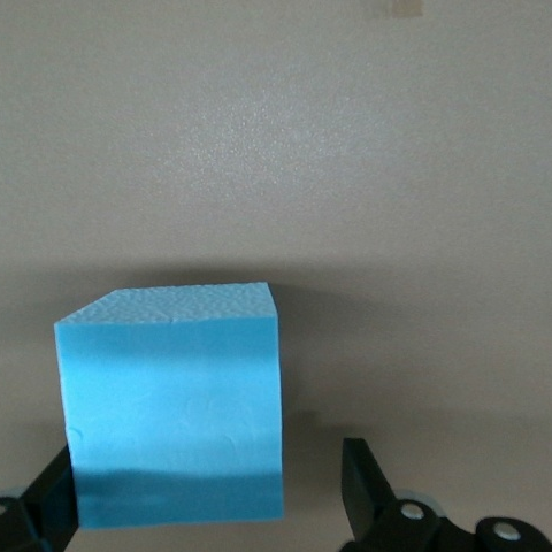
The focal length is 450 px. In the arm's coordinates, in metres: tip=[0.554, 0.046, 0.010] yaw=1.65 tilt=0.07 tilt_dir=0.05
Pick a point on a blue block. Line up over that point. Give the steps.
Blue block: at (174, 403)
Where the gripper would land: (220, 449)
Error right in the image ≈ -0.008 m
Error up in the image ≈ 0.039 m
Image right, in the arm's axes = (cos(yaw), sin(yaw)) = (cos(1.65), sin(1.65)) = (-0.079, 0.997)
Image up, in the arm's axes = (-sin(yaw), cos(yaw)) = (-0.997, -0.079)
Move = error right × image right + error up × image up = -0.008 × (-0.079, 0.997) + 0.039 × (-0.997, -0.079) = (-0.038, -0.011) m
New position = tip + move = (0.554, 0.046) + (-0.038, -0.011) = (0.516, 0.035) m
Length of the move = √((-0.038)² + (-0.011)²) = 0.040 m
Lined up before the move (within 0.02 m)? 0.040 ≥ 0.02, so no
